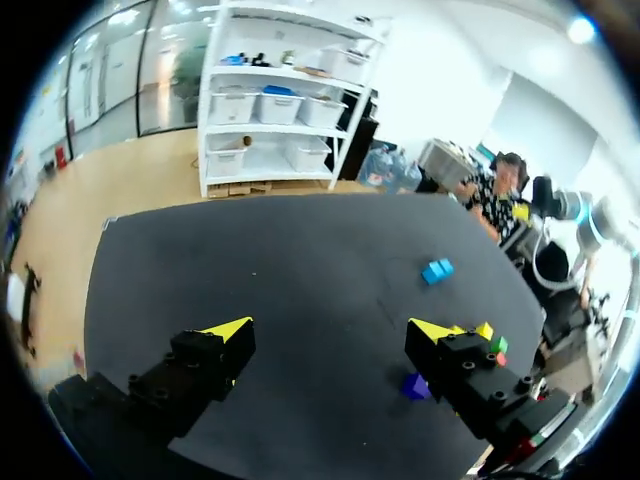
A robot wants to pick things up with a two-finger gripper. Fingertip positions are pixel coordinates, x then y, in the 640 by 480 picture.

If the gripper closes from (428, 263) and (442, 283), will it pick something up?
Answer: Yes

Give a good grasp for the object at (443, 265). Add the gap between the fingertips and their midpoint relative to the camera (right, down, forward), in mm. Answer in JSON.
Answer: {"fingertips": [[424, 262], [448, 285]], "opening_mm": 76, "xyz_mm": [231, 64, 411]}

